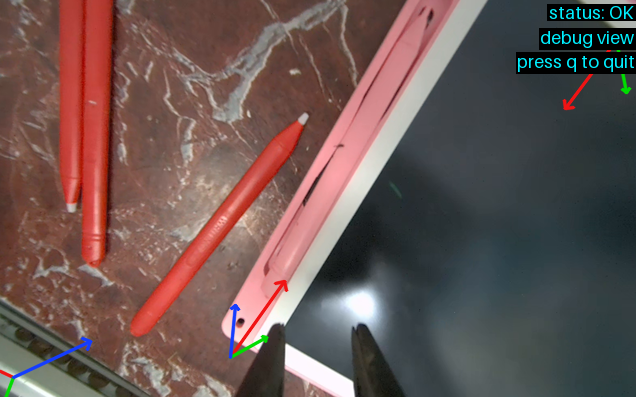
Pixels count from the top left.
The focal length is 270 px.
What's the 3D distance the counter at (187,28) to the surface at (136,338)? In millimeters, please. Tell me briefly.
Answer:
I get 127mm.
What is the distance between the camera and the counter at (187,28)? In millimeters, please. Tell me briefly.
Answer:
I'd estimate 98mm.
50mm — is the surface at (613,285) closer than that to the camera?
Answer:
No
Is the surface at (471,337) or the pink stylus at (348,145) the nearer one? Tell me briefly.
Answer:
That's the pink stylus at (348,145).
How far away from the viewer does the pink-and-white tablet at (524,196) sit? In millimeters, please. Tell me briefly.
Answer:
Maybe 111mm.
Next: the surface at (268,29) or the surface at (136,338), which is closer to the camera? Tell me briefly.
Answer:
Closer: the surface at (268,29)
